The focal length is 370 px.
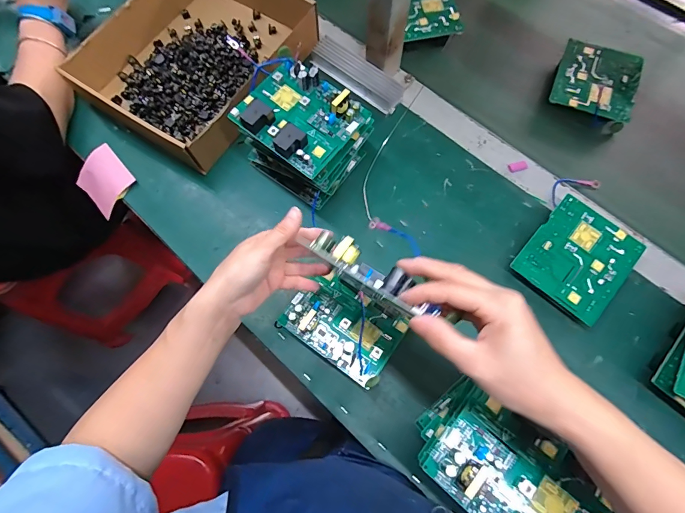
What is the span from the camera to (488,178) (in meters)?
0.53

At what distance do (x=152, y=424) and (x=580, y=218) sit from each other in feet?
1.72

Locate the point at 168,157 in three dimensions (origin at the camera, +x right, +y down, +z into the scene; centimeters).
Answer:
(-25.8, -14.7, 55.2)

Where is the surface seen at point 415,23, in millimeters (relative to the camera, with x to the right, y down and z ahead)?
(118, -374, 597)

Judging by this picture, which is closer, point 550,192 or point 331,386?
point 331,386

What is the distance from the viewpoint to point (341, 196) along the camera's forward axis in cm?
52.1

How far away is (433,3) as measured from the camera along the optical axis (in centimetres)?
61.0

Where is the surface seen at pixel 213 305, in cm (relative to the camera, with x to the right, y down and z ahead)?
(-10.6, 4.0, 30.4)

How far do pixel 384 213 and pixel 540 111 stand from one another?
29.3cm

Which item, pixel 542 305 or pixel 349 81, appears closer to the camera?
pixel 542 305

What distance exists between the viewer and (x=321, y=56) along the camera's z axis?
57.0cm

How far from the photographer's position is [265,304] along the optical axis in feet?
1.54

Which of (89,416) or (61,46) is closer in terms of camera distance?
(89,416)

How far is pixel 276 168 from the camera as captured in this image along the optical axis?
51.3cm

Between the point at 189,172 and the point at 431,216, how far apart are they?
35.6 cm

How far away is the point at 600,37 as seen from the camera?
2.169 feet

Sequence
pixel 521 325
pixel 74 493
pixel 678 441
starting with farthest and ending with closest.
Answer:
pixel 678 441, pixel 74 493, pixel 521 325

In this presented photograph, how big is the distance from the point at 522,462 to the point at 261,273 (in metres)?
0.27

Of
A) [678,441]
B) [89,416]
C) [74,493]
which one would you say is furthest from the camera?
[678,441]

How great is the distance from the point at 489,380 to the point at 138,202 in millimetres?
506

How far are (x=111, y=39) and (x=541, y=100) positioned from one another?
657mm

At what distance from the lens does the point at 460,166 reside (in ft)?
1.75

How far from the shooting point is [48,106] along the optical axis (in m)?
0.53
